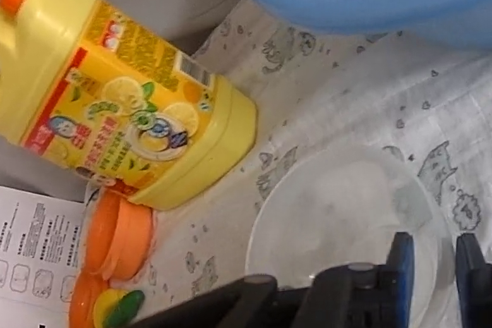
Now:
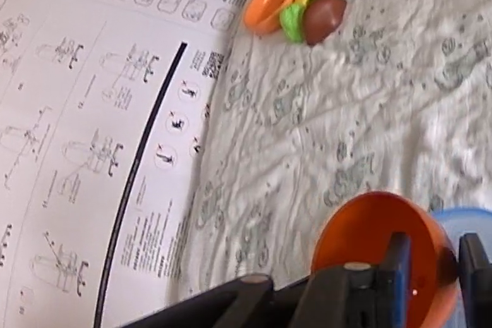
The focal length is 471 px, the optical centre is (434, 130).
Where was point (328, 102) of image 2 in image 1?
out of view
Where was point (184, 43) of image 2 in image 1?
[42, 325]
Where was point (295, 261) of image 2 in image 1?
out of view
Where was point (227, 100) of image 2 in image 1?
out of view
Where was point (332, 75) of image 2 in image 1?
out of view
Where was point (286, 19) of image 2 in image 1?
out of view
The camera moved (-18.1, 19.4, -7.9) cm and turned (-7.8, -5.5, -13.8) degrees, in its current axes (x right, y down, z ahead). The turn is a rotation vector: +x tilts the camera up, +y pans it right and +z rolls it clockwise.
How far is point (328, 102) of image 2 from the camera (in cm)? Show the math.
Match in image 1: out of view, so can't triangulate
Depth by eye ≈ 39.8 cm
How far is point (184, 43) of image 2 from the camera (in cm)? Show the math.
Match in image 1: (42, 325)
Lens distortion: too large to triangulate
Depth by eye ≈ 58.7 cm
